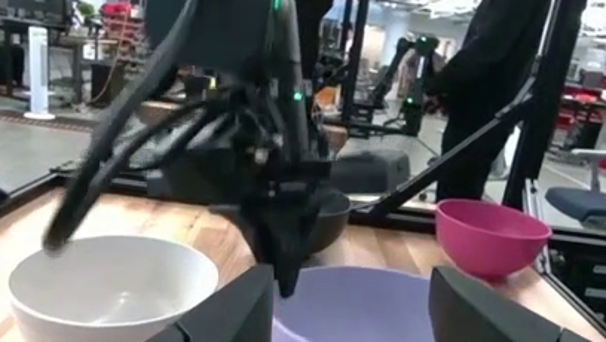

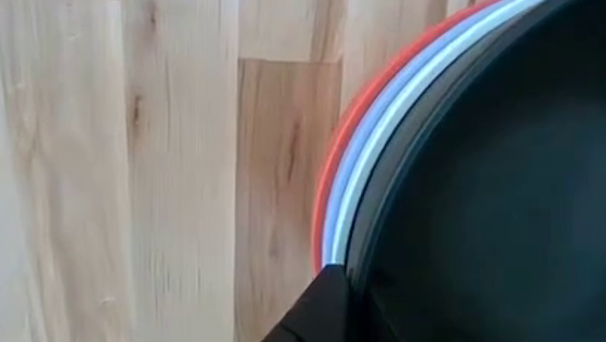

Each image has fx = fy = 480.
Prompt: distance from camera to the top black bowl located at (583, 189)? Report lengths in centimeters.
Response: It's roughly 13.7 centimeters from the lens.

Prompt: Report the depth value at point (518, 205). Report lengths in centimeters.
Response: Roughly 13.5 centimeters from the viewpoint.

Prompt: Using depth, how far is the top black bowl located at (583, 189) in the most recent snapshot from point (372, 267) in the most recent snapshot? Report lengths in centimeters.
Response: Approximately 8.4 centimeters.

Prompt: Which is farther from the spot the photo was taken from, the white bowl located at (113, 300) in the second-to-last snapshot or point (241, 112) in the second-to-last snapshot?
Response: It would be the white bowl located at (113, 300) in the second-to-last snapshot.

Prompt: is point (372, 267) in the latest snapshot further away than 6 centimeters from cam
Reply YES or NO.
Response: YES.

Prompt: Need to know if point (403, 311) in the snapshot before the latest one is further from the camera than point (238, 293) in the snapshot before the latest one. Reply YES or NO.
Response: YES.

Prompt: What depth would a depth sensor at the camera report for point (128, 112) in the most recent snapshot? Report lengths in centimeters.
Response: Looks like 19.8 centimeters.

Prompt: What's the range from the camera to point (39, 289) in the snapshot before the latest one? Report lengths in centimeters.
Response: About 37.8 centimeters from the camera.

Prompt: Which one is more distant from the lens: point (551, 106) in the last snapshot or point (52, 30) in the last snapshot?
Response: Point (52, 30) in the last snapshot is farther.

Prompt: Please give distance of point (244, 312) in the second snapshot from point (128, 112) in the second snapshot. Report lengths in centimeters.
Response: Roughly 10.3 centimeters in a straight line.

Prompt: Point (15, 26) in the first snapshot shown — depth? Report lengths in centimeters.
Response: I'd say 473.1 centimeters.

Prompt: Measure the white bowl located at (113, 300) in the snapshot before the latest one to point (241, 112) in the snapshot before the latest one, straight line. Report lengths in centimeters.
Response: I get 27.0 centimeters.

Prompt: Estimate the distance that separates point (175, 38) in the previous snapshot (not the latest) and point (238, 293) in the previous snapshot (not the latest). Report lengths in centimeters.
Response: Estimated: 17.0 centimeters.

